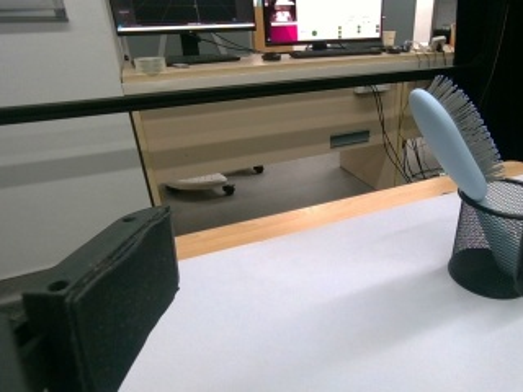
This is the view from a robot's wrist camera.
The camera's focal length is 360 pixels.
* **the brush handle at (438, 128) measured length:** 12 cm
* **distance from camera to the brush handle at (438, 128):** 29 cm
